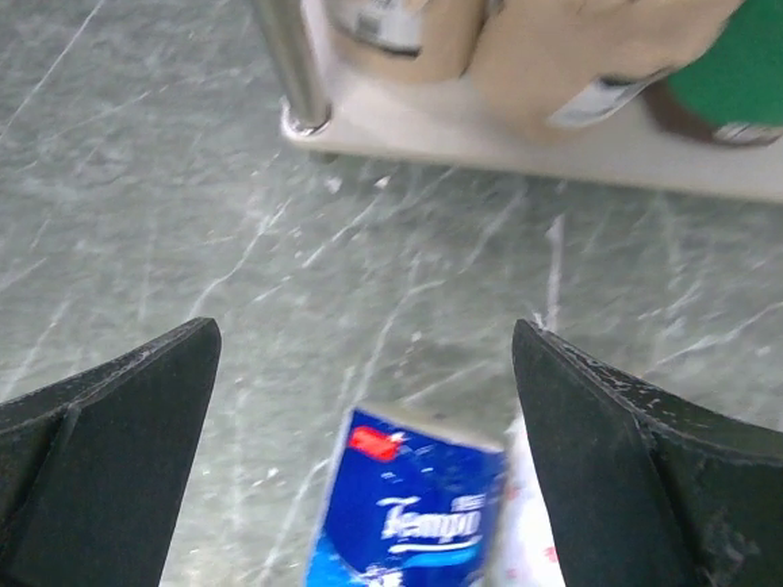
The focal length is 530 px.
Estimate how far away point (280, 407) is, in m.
0.393
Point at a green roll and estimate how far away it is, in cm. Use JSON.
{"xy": [764, 33], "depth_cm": 25.7}
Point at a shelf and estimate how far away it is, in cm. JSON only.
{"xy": [521, 141], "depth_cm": 35.6}
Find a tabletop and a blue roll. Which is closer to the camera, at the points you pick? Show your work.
Tabletop: pixel (116, 141), depth ≈ 42.9 cm
Blue roll: pixel (409, 520), depth ≈ 28.2 cm
Compare the depths: 28.2 < 42.9
Closer: blue roll
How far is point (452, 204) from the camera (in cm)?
41.6
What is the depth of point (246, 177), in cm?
42.2
